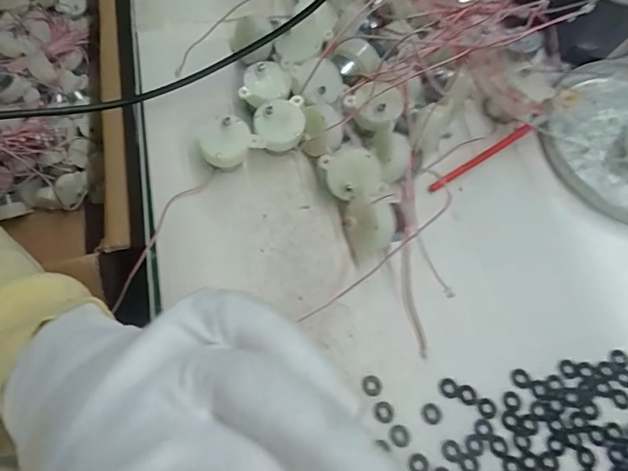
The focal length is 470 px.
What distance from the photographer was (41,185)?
1.568 ft

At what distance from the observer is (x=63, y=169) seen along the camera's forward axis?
0.476 meters

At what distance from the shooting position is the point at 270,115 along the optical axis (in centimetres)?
29.7

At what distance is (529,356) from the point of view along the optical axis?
0.989 ft

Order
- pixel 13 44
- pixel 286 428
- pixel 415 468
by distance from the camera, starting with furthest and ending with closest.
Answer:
pixel 13 44 → pixel 415 468 → pixel 286 428

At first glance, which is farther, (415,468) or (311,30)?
(311,30)

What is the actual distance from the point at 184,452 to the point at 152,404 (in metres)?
0.018

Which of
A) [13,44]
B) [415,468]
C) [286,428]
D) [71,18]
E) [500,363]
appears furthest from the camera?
[71,18]

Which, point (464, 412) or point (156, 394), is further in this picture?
point (464, 412)

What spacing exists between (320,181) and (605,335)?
0.618 ft

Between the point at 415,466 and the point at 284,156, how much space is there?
0.194m

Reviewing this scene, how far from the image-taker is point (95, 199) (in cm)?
48.7

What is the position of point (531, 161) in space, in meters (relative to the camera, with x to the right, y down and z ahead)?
(0.141, -0.052, 0.349)

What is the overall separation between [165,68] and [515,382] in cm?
31.9

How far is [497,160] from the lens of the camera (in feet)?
1.127

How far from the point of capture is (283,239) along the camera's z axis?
297 mm

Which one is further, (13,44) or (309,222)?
(13,44)

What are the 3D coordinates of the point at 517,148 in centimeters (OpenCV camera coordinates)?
(13.2, -6.0, 34.8)

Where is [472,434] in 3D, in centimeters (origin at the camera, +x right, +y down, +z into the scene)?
(8.0, 10.5, 27.8)

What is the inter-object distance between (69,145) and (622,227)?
0.488m

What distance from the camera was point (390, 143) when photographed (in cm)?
30.6

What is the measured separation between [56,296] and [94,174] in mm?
314

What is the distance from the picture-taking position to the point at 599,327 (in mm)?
318
